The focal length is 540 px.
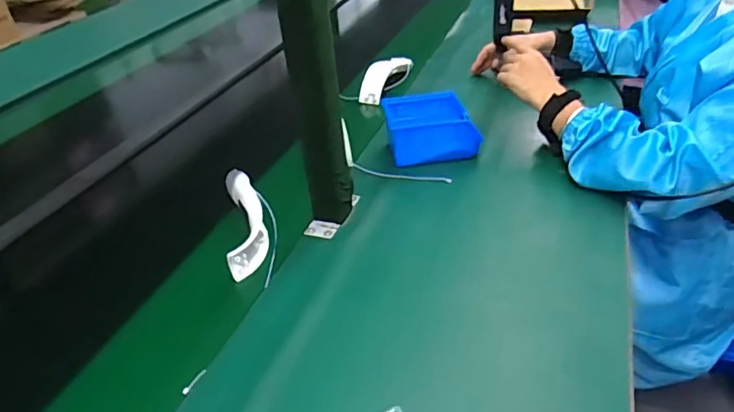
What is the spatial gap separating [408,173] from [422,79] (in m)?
0.405

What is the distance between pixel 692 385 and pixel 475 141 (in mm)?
1110

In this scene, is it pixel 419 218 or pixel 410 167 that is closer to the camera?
pixel 419 218

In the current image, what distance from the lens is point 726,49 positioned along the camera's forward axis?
0.677 meters

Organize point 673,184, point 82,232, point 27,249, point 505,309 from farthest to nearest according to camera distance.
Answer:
point 82,232 > point 27,249 > point 673,184 > point 505,309

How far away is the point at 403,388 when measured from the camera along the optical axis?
1.701 ft

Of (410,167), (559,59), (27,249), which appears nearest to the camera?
(410,167)

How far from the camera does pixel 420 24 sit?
143.0 cm

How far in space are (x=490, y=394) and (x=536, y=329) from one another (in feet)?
0.309

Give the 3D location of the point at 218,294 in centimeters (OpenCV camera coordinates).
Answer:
(-17.9, 10.7, 65.2)

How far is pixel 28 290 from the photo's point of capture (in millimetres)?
1280

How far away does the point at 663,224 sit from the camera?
0.838 metres

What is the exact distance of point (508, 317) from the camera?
1.906 ft

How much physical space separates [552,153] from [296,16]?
464 mm

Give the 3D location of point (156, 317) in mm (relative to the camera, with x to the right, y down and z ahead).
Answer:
(-238, 126, 613)

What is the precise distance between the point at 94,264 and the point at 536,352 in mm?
1351

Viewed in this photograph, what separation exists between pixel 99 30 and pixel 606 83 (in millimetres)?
1782

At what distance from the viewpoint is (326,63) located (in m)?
0.612

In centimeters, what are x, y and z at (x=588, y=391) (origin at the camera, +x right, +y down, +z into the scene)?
(20.0, 16.7, 49.0)

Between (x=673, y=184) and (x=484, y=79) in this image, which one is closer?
(x=673, y=184)

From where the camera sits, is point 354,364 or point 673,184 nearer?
point 354,364

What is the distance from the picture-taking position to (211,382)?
52.7cm

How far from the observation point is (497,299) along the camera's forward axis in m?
0.604
